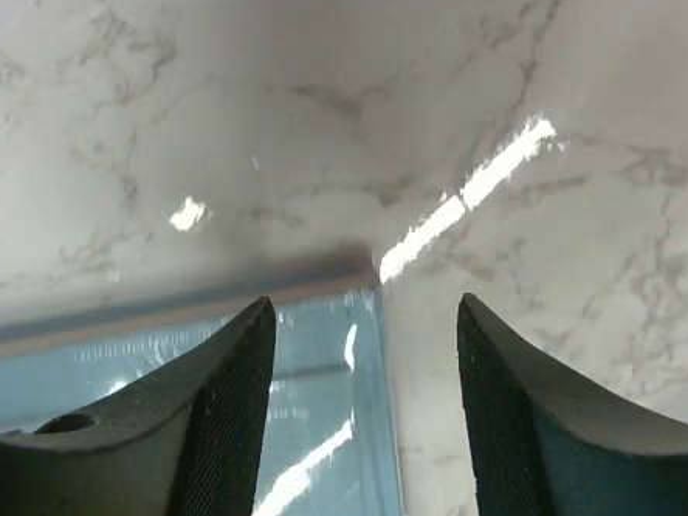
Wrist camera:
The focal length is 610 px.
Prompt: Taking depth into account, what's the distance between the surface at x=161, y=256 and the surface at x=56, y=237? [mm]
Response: 25 mm

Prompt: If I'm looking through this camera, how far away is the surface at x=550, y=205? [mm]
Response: 163 mm

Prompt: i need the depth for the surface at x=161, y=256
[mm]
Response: 156 mm

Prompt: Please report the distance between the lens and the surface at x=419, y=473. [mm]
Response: 239 mm

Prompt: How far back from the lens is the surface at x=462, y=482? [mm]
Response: 248 mm

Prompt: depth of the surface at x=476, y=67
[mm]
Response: 135 mm

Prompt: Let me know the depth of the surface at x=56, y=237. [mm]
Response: 148 mm

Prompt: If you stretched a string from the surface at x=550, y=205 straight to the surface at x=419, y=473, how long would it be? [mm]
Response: 127 mm

